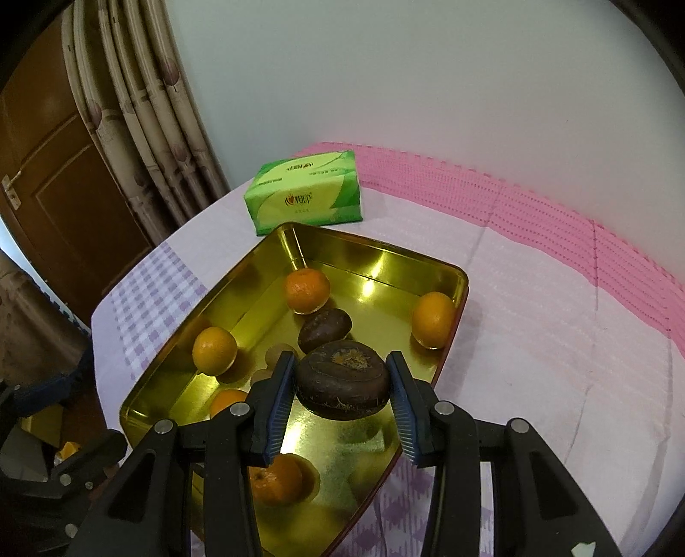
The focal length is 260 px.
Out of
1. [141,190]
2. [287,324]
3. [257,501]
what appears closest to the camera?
[257,501]

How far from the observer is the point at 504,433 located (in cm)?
6.3

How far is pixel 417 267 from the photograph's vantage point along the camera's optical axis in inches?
7.54

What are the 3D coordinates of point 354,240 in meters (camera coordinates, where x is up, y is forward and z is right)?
(0.041, 0.210, 0.010)

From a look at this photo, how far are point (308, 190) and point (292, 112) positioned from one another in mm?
405

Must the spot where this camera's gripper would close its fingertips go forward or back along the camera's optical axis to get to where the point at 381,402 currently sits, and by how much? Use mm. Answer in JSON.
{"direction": "back", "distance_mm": 35}

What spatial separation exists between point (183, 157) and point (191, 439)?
111.2 centimetres

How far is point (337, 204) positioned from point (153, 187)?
95.6 cm

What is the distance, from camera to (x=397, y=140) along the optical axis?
0.410 metres

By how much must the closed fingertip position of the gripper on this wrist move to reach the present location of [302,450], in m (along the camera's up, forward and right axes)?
(-0.069, 0.023, -0.027)

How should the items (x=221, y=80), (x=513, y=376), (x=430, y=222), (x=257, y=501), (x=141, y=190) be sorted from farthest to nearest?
(x=141, y=190) > (x=221, y=80) > (x=430, y=222) > (x=513, y=376) > (x=257, y=501)

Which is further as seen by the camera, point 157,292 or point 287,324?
point 157,292

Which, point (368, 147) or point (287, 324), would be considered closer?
point (287, 324)

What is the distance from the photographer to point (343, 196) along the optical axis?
272mm

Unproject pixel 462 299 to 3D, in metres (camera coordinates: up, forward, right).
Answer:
(-0.005, 0.156, 0.077)

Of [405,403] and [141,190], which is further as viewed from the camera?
[141,190]

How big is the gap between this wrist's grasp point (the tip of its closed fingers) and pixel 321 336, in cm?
5.0

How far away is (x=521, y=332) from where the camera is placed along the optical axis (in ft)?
0.580

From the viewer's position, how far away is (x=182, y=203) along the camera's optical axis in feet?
2.963

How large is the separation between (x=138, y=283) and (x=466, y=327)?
423 millimetres

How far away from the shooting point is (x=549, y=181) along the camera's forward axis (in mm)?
267

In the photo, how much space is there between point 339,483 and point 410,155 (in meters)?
0.466

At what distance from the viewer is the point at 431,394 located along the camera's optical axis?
85mm

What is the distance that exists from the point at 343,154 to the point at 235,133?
0.658 metres

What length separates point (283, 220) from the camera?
11.66 inches

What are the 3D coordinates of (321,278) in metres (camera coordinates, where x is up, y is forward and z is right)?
(0.011, 0.211, -0.016)

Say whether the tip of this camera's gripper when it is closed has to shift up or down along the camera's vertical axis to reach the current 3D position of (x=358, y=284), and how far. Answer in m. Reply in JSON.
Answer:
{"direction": "up", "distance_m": 0.043}
